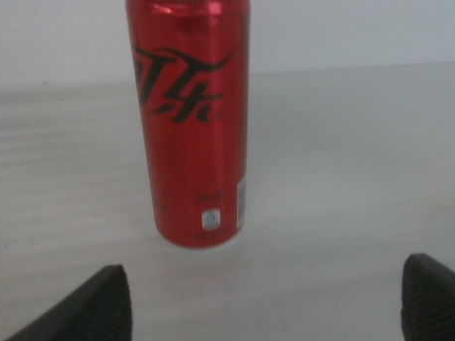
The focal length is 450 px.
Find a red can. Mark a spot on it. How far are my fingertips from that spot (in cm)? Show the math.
Where the fingertips would meet: at (269, 294), depth ≈ 11.9 cm
Red can: at (189, 118), depth ≈ 21.3 cm
Forward = object depth − fingertip depth = 21.3 − 11.9 = 9.4 cm
Right of the fingertips ≈ -3.5 cm
Down from the fingertips ≈ -6.0 cm
Total distance = √(forward² + right² + down²) = √(9.4² + (-3.5)² + (-6.0)²) = 11.7 cm
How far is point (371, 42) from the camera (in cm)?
48.7
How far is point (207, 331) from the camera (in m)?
0.230
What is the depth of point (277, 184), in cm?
34.1
